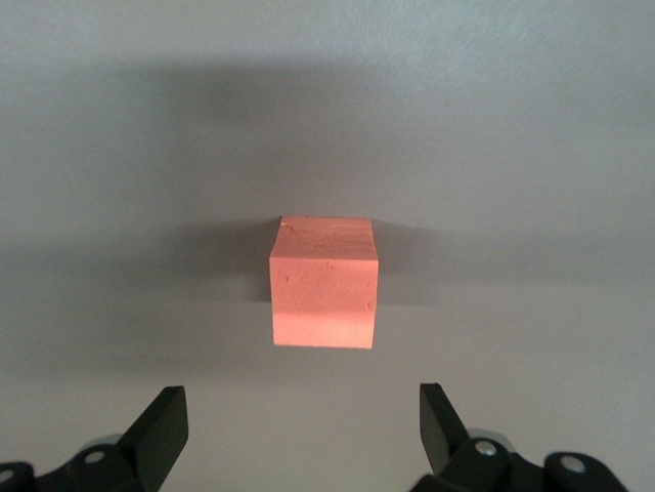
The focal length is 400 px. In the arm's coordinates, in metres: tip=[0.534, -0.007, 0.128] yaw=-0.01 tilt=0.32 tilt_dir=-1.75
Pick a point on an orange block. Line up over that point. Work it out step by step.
Orange block: pixel (323, 256)
Where the gripper would land: (316, 299)
Gap right in the image: about 0.005 m
Gap up in the image: about 0.025 m
Image right, in the arm's axes = (cos(yaw), sin(yaw)) = (cos(-0.01), sin(-0.01)) = (1.000, -0.010)
Image up, in the arm's axes = (-sin(yaw), cos(yaw)) = (0.010, 1.000)
Move = gap right * image right + gap up * image up = 0.005 * (1.000, -0.010) + 0.025 * (0.010, 1.000) = (0.005, 0.025) m
Goal = tip + move = (0.534, -0.007) + (0.005, 0.025) = (0.539, 0.018) m
Length of the move = sqrt(0.005^2 + 0.025^2) = 0.025 m
Lined up to begin with (within 0.02 m)? 0.025 >= 0.02, so no
